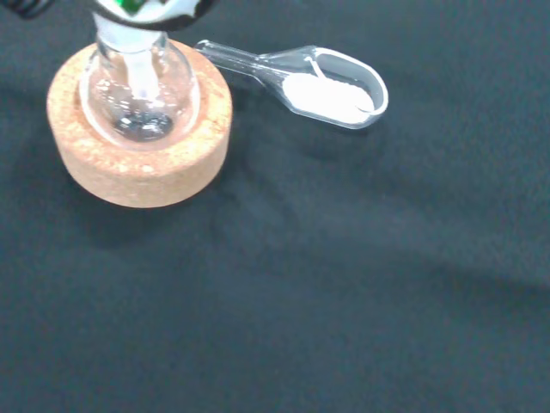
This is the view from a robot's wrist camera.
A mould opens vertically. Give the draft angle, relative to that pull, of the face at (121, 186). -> 0 deg
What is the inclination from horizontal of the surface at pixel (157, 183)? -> 89 deg
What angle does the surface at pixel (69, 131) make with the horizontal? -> 9 deg
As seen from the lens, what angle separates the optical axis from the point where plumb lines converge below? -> 30 deg
